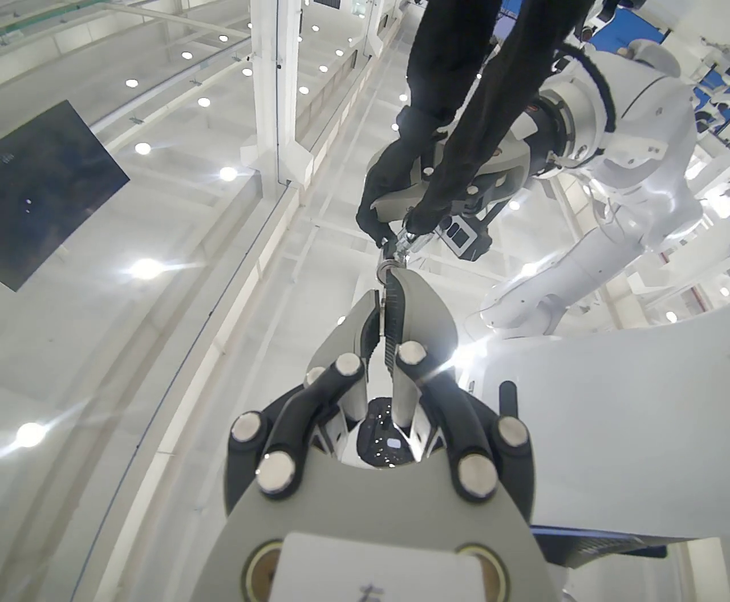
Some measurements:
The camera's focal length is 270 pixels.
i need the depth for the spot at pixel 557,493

27.7 centimeters.

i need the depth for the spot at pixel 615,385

28.8 centimeters.

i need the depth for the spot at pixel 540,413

32.5 centimeters.

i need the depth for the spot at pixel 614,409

27.8 centimeters.

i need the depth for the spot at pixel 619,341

31.7 centimeters.

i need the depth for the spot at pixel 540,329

51.8 centimeters.

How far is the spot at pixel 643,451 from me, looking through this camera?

24.6 centimeters.

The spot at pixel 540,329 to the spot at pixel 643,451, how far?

29.0 centimeters.

